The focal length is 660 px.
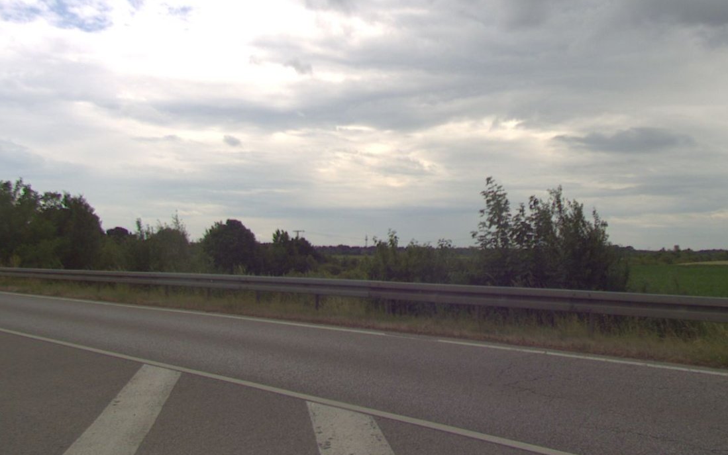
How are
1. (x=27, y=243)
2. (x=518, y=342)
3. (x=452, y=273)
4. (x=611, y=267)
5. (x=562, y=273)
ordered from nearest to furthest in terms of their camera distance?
(x=518, y=342), (x=562, y=273), (x=611, y=267), (x=452, y=273), (x=27, y=243)

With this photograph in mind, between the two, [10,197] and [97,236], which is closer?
[10,197]

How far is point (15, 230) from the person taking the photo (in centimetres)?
3303

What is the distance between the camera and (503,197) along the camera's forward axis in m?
13.4

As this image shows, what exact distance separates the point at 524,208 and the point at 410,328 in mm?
3634

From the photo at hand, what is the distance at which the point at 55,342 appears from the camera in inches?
406

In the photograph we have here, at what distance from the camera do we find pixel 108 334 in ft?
36.7

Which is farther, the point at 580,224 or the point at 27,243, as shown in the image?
the point at 27,243

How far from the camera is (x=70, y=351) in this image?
30.9ft

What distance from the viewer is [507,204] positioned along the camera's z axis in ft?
44.7

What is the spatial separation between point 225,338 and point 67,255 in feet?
94.0

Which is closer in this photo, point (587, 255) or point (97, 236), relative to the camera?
point (587, 255)

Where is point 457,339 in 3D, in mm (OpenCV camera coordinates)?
(1427, 1651, 9962)

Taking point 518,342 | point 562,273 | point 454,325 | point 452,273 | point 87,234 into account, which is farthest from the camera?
point 87,234

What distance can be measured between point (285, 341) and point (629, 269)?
718 centimetres

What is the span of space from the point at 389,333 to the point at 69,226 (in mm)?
32798

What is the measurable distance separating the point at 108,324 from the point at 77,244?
1025 inches

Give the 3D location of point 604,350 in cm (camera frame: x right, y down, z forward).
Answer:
(308, 153, 834)

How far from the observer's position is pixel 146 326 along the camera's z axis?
1217cm

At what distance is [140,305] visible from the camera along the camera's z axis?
54.6ft

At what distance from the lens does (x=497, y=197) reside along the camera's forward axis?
42.9ft

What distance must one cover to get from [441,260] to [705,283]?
7048 cm

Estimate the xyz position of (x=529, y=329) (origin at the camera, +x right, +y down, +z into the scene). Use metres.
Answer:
(2.59, 1.54, 10.19)
